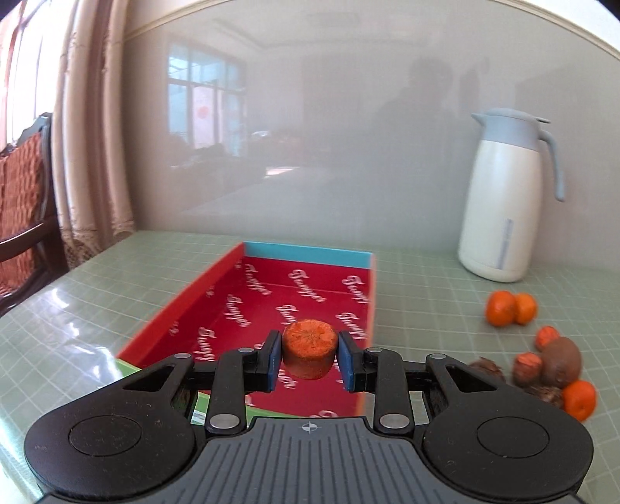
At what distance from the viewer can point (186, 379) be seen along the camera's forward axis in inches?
3.20

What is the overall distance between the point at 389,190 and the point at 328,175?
0.372ft

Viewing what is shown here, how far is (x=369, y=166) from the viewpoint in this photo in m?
0.48

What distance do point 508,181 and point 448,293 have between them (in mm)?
185

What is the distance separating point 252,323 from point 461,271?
1.083 feet

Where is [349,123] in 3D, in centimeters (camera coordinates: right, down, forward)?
(7.0, -25.2, 45.9)

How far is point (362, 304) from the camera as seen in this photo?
1.101 feet

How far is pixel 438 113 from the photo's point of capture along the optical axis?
41.1 centimetres

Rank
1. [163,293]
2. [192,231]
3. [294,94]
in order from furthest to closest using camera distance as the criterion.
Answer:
1. [192,231]
2. [294,94]
3. [163,293]

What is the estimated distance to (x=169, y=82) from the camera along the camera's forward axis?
490 millimetres

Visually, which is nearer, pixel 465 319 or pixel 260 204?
pixel 465 319

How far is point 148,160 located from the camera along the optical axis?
0.57 meters

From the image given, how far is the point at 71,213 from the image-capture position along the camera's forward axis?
0.49 meters

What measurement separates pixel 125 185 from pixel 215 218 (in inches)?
9.97

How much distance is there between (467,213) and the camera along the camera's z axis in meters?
0.40

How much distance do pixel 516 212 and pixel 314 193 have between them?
350 mm

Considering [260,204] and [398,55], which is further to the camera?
[260,204]

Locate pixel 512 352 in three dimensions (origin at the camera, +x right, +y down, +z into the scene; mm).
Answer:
(215, 89, 242)

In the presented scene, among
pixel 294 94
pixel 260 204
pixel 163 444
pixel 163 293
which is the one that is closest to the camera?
pixel 163 444

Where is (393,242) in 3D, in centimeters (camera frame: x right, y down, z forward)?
(15.6, -4.7, 52.1)

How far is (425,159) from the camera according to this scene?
0.45 m

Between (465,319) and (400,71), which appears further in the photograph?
(400,71)

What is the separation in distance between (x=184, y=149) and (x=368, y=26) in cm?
44.8
